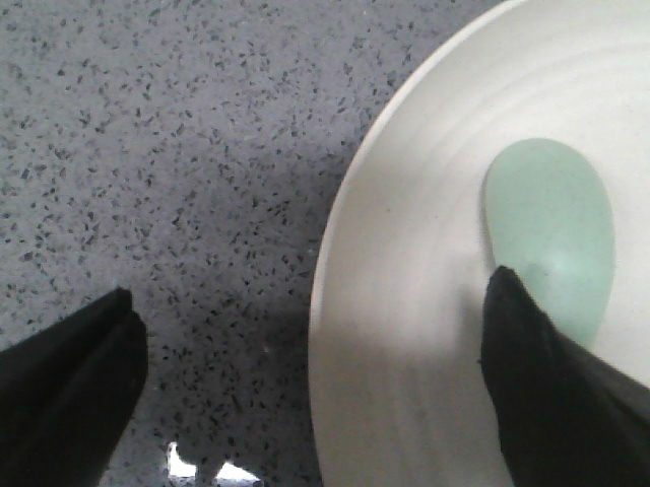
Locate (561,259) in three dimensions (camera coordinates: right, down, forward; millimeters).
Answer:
(66, 11, 141)

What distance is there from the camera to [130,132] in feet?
0.56

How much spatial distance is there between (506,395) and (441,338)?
56 mm

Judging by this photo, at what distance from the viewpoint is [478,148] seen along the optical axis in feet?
0.52

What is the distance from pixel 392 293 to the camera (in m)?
0.15

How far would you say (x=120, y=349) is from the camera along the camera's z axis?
0.09 metres

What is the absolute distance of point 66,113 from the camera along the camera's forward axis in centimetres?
17.4

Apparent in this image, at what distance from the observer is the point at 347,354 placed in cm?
13.7

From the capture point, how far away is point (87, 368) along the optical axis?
0.257ft

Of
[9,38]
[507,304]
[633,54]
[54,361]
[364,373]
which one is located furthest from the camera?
[9,38]

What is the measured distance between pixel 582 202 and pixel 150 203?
133 millimetres

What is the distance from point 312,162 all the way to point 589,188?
8.4cm

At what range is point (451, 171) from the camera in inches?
6.19

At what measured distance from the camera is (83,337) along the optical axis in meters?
0.08

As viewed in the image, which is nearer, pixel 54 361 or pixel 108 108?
pixel 54 361

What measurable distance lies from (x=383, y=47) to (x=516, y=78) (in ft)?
0.15

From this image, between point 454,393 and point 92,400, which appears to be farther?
point 454,393

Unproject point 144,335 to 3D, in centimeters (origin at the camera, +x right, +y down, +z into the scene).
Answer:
(-3.5, 2.2, 9.7)

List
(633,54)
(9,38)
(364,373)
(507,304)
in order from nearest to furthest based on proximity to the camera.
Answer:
(507,304), (364,373), (633,54), (9,38)

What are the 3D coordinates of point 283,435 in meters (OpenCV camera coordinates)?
(-0.012, 0.063, 0.147)

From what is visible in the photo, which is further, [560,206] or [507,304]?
[560,206]

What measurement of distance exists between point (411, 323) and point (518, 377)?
0.195 feet

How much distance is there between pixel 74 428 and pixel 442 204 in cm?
11.6
